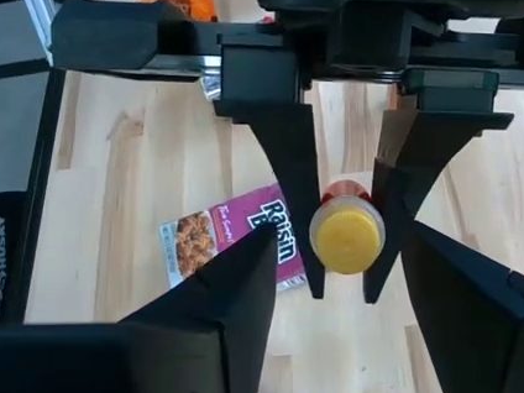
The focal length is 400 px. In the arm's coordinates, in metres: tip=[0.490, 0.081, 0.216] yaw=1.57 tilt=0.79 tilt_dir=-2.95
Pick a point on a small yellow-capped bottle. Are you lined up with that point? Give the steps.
Small yellow-capped bottle: at (346, 225)
Spot straight below the gripper: (350, 243)
Offset right in the picture ≈ 0.000 m
Offset up in the picture ≈ 0.001 m
Picture right, in the arm's axes = (cos(yaw), sin(yaw)) = (cos(1.57), sin(1.57)) = (0.001, 1.000)
Picture up, in the arm's axes = (-sin(yaw), cos(yaw)) = (-1.000, 0.001)
Move = offset right × picture right + offset up × picture up = 0.000 × (0.001, 1.000) + 0.001 × (-1.000, 0.001) = (-0.001, 0.000) m
Target = tip + move = (0.490, 0.081) + (-0.001, 0.000) = (0.489, 0.081) m
Length of the move = √((-0.001)² + 0.000²) = 0.001 m
Lined up (within 0.02 m)? 0.001 < 0.02, so yes
